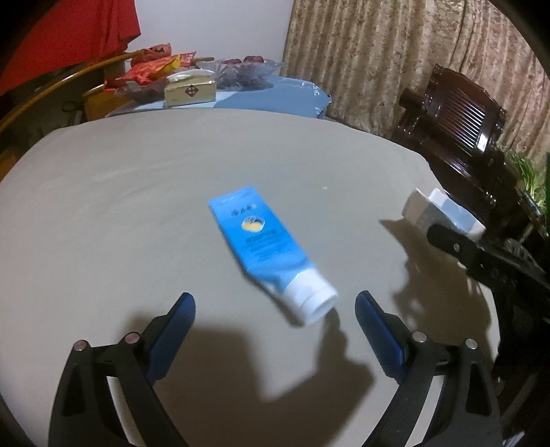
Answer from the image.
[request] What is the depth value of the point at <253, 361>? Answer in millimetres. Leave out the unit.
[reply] 110
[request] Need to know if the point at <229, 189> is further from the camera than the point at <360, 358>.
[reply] Yes.
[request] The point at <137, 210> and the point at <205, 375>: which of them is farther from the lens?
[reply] point at <137, 210>
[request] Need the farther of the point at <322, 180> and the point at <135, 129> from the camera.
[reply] point at <135, 129>
